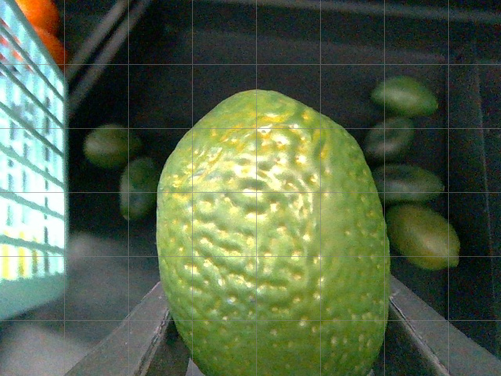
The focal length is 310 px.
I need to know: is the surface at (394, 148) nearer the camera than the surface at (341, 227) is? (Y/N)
N
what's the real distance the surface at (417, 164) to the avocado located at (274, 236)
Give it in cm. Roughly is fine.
About 46 cm
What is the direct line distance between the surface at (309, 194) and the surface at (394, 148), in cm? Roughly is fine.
About 42 cm
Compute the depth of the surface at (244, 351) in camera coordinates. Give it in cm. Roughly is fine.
About 6 cm
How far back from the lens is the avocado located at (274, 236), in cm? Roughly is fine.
About 6 cm
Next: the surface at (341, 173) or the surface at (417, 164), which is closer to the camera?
The surface at (341, 173)
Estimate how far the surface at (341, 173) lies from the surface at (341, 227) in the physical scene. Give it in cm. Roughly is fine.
About 1 cm
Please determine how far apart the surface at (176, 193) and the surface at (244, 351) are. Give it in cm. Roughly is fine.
About 3 cm
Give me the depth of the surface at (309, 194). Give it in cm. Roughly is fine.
About 6 cm
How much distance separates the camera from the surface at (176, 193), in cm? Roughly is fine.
About 7 cm
